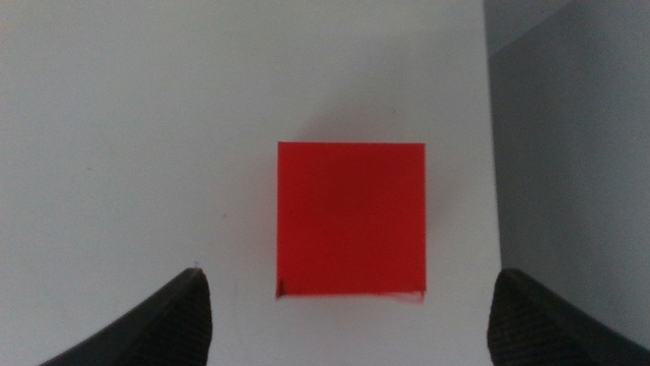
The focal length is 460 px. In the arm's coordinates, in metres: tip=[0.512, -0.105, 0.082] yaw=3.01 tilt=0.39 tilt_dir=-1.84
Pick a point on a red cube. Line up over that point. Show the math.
Red cube: at (352, 218)
Where the gripper would land: (338, 279)
Offset right in the picture ≈ 0.005 m
Offset up in the picture ≈ 0.021 m
Picture right, in the arm's axes = (cos(yaw), sin(yaw)) = (cos(3.01), sin(3.01)) = (-0.991, 0.131)
Picture up, in the arm's axes = (-sin(yaw), cos(yaw)) = (-0.131, -0.991)
Move = offset right * picture right + offset up * picture up = 0.005 * (-0.991, 0.131) + 0.021 * (-0.131, -0.991) = (-0.008, -0.020) m
Goal = tip + move = (0.512, -0.105) + (-0.008, -0.020) = (0.504, -0.125) m
Distance to move = sqrt((-0.008)^2 + (-0.020)^2) = 0.022 m
Lined up already (within 0.02 m)? 0.022 >= 0.02, so no
